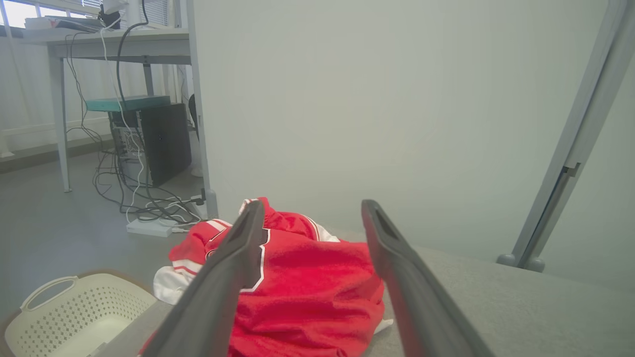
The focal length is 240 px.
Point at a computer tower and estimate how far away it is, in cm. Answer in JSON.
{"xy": [157, 134], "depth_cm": 144.0}
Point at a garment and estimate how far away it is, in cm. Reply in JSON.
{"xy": [309, 309], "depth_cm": 20.0}
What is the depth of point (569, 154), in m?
0.530
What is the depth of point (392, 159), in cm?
64.7
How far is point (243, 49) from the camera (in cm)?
66.9
